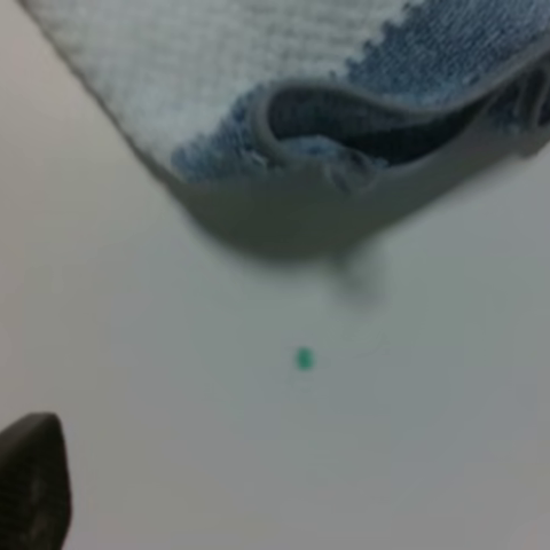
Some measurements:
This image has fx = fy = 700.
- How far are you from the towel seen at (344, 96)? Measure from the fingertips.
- 13.1 centimeters
